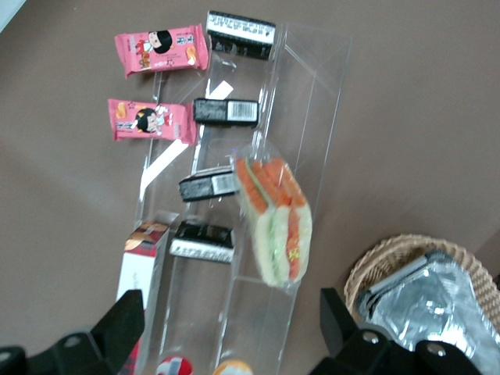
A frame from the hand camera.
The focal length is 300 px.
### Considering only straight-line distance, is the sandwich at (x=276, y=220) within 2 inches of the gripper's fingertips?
No

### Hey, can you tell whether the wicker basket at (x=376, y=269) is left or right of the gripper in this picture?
Right

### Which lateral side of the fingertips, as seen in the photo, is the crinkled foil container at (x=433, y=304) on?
Right

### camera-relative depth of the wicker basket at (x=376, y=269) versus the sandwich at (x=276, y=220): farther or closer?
Farther

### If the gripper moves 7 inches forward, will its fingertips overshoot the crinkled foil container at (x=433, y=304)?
No

